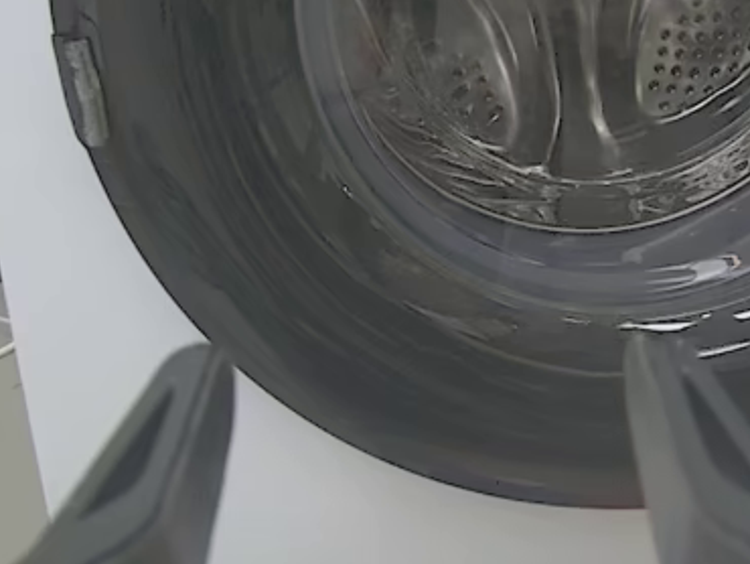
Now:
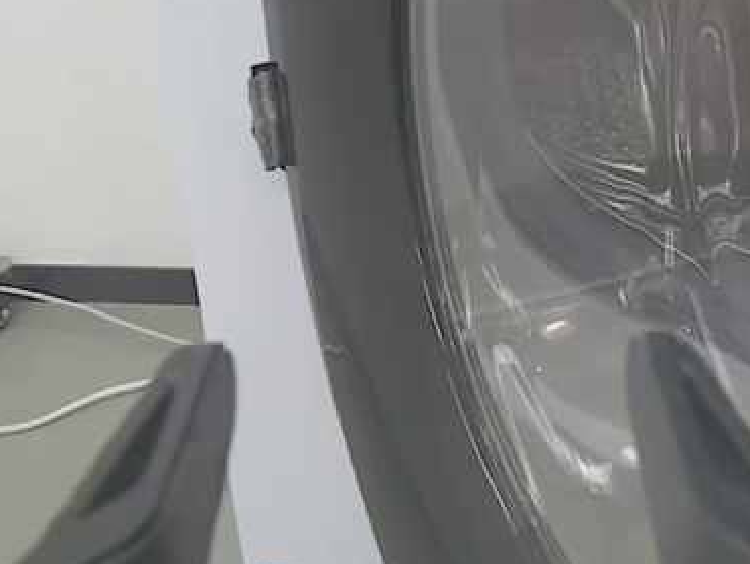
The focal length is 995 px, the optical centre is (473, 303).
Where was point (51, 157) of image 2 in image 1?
out of view
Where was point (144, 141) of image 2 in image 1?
out of view
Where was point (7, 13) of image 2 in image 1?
out of view
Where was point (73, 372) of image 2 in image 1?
out of view
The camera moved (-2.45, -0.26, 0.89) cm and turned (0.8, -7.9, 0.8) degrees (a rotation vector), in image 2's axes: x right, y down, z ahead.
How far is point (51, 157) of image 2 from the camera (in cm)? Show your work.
In image 1: out of view, so can't triangulate
Depth by eye ≈ 117.5 cm
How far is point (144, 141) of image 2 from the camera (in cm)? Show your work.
In image 1: out of view, so can't triangulate
Depth by eye ≈ 114.5 cm
